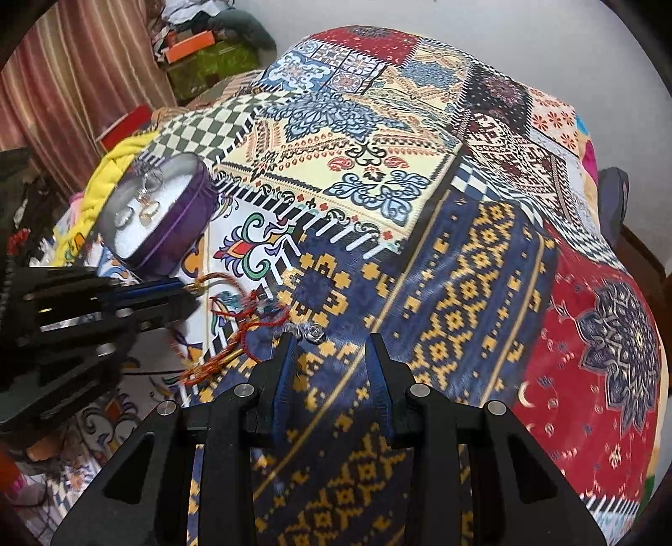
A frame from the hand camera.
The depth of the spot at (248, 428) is 6.5 centimetres.
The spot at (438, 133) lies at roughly 23.6 centimetres from the camera.
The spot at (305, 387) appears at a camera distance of 11.9 centimetres.
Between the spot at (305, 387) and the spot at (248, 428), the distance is 5.7 centimetres.
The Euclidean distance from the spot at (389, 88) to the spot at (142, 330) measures 50.5 centimetres.
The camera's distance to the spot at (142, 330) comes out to 10.5 centimetres.
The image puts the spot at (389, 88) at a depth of 37.4 centimetres.
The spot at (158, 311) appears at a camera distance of 11.6 centimetres.
